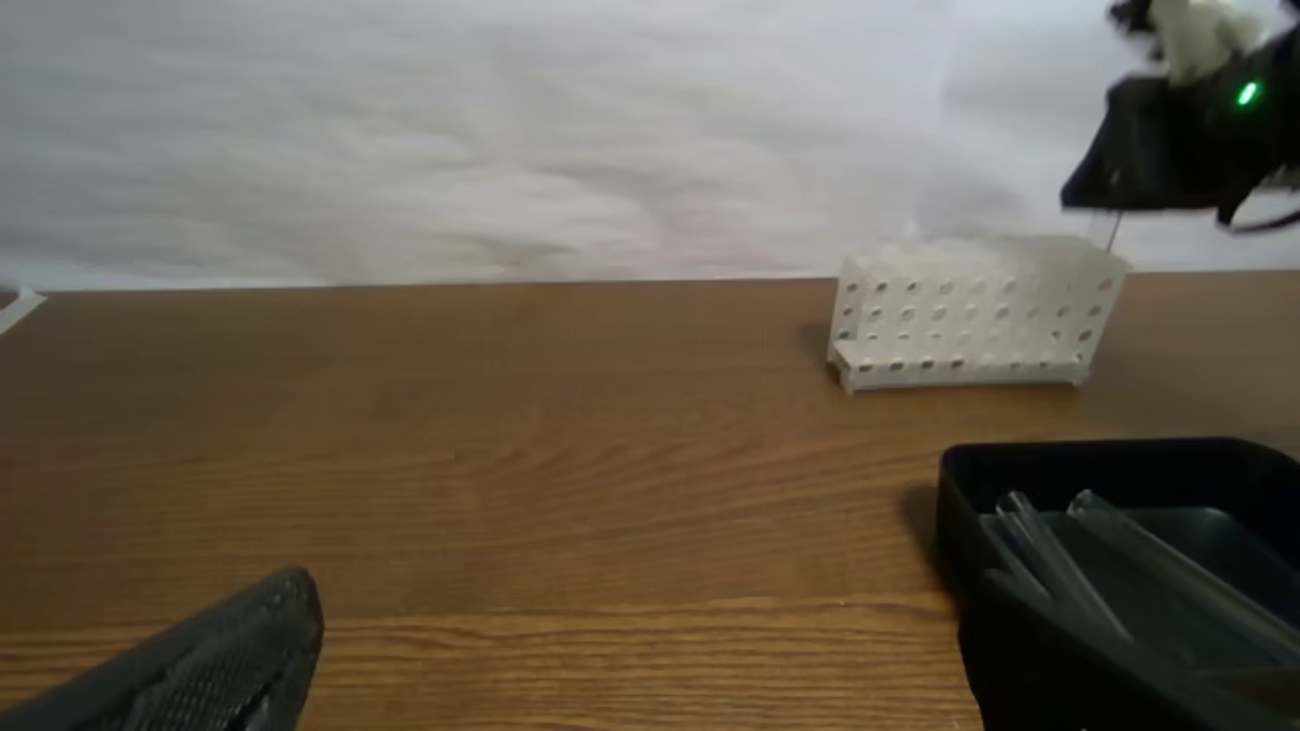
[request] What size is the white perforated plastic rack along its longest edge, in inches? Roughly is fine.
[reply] 8 inches
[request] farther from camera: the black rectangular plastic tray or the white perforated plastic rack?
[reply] the white perforated plastic rack
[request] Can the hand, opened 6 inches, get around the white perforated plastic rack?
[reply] yep
